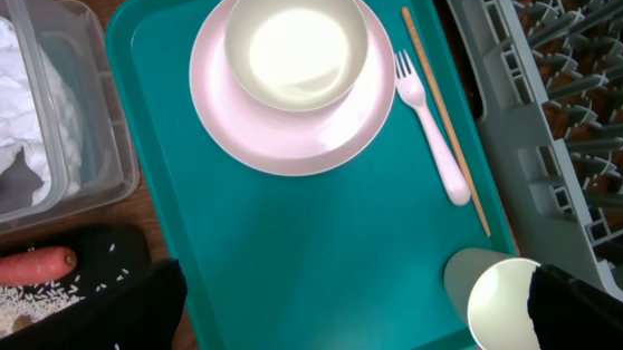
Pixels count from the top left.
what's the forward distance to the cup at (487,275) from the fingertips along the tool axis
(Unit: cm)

Approx. 13.2 centimetres

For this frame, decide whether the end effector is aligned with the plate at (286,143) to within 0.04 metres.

No

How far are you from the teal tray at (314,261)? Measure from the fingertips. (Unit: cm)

Approx. 26.1 centimetres

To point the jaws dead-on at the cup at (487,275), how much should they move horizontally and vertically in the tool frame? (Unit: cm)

Right 9.8 centimetres, then down 13.3 centimetres

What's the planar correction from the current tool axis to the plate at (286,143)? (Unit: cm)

Left 6.7 centimetres, then down 7.1 centimetres

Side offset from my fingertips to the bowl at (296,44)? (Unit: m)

Left 0.058 metres

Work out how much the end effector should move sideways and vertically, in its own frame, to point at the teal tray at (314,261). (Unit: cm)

Left 4.1 centimetres, then down 17.3 centimetres

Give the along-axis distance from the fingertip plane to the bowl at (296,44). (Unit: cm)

Approx. 28.2 centimetres

